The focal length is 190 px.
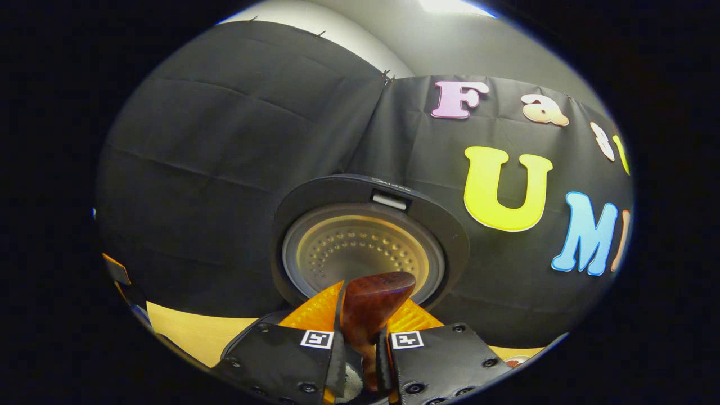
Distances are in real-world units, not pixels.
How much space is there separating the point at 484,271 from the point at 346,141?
0.779 m

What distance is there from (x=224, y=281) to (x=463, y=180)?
1026 millimetres

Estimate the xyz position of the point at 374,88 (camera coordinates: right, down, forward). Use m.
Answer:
(0.073, -0.815, 0.871)

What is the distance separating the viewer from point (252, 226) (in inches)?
23.24

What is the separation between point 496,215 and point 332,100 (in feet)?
3.052

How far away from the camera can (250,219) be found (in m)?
0.593

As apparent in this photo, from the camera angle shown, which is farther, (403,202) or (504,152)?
(504,152)

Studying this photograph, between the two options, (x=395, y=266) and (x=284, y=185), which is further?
(x=284, y=185)

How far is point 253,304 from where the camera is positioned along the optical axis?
0.532 metres

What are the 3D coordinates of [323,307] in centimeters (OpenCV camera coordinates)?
(-2.5, 7.3, 9.6)

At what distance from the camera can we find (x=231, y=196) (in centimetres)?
57.0

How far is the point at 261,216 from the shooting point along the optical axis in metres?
0.605

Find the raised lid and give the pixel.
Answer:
[365, 247]

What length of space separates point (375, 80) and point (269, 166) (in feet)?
2.989

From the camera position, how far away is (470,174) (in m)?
0.529

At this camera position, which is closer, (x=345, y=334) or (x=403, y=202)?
(x=345, y=334)

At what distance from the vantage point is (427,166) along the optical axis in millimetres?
636

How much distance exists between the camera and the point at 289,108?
2.160 ft
